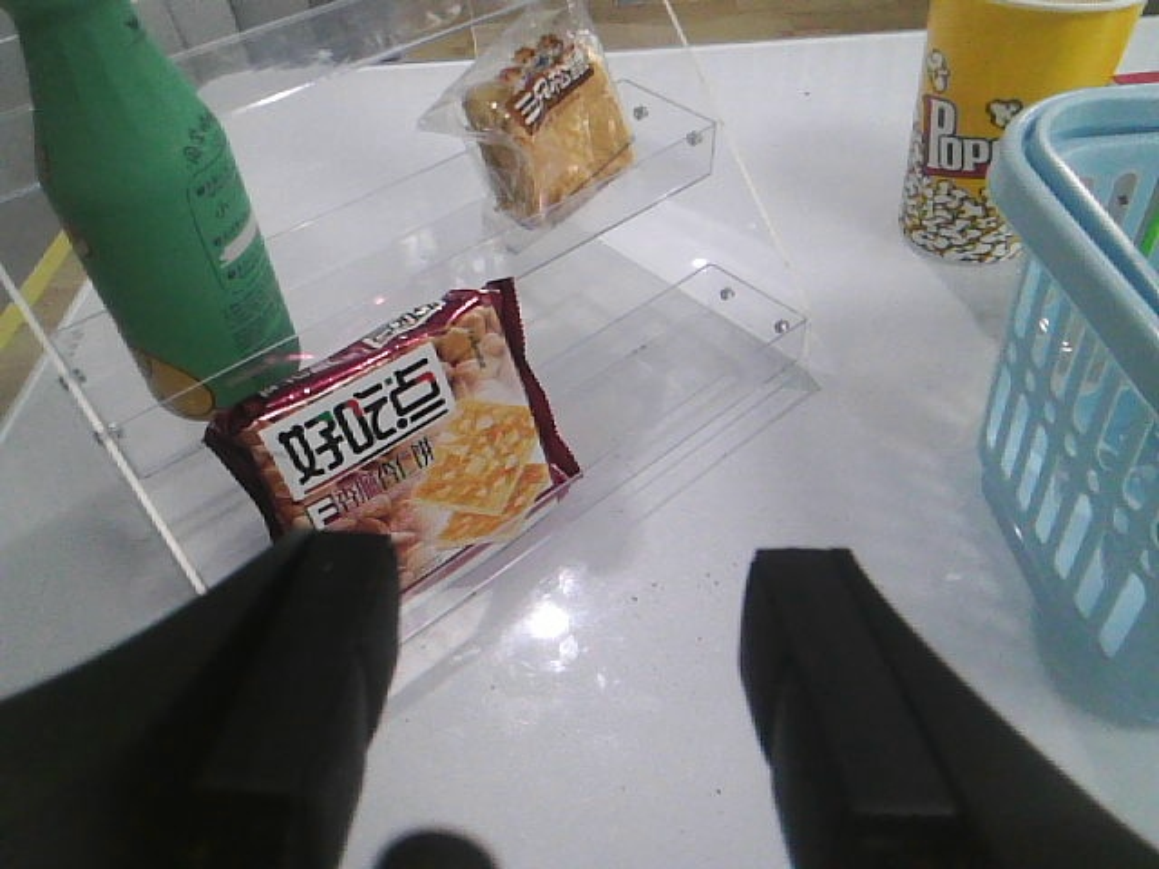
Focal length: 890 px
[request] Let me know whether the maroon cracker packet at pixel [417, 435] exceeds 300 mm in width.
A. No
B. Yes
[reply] A
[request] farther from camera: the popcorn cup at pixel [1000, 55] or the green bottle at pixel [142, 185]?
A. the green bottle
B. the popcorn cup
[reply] B
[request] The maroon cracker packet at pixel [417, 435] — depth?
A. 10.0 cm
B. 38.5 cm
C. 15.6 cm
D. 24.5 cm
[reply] B
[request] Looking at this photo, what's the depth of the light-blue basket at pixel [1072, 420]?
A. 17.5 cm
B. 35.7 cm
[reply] B
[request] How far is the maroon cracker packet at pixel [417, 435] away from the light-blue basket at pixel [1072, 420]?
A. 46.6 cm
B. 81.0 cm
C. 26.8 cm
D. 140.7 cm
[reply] C
